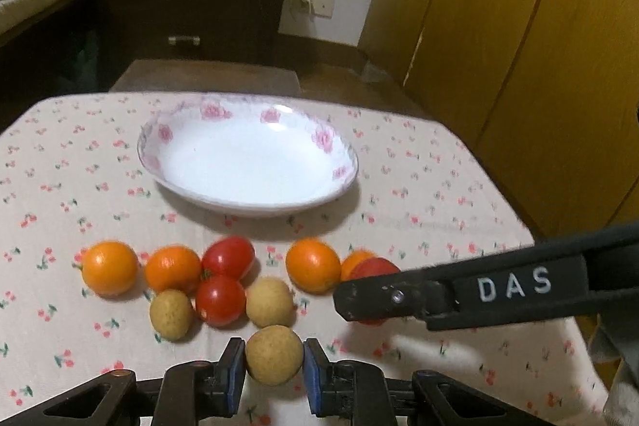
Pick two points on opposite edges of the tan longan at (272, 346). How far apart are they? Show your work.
Real size ≈ 2.6 cm
Endpoints: (270, 325), (278, 385)
Size in pixels = √((278 − 270)² + (385 − 325)²) = 61 px
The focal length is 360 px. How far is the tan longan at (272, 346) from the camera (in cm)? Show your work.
Distance from the camera = focal length × real size ÷ size in pixels = 360 × 2.6 ÷ 61 = 15.3 cm
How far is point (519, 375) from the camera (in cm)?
22.0
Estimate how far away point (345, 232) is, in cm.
28.5
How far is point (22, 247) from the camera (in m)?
0.213
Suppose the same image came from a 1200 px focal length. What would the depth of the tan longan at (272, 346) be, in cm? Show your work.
Distance from the camera = focal length × real size ÷ size in pixels = 1200 × 2.6 ÷ 61 = 51.1 cm
